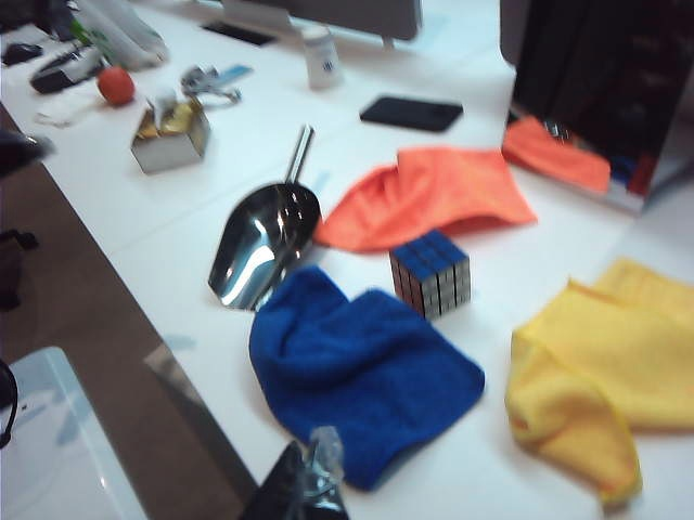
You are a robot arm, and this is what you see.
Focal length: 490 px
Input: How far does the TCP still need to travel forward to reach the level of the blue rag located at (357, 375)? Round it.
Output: 26 cm
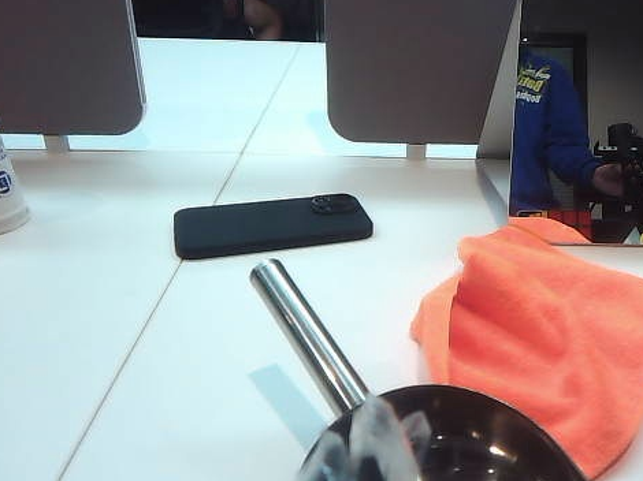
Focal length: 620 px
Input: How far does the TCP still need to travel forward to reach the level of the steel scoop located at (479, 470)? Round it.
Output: 11 cm
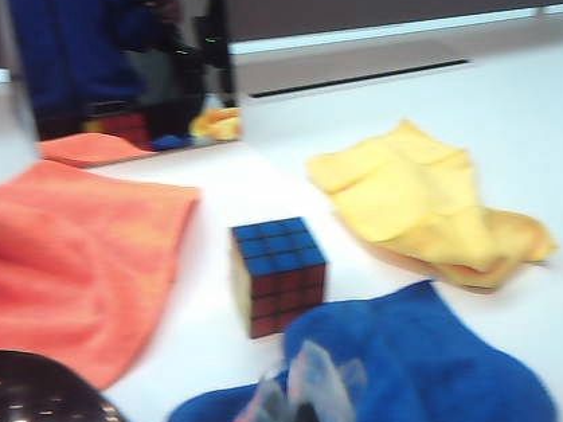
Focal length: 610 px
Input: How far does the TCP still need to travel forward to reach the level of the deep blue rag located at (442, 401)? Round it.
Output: 21 cm
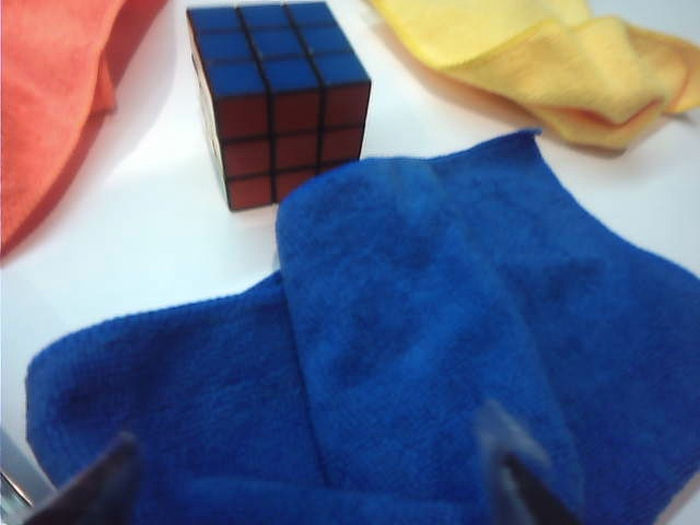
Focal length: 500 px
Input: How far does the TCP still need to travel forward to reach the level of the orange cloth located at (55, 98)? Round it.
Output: 15 cm
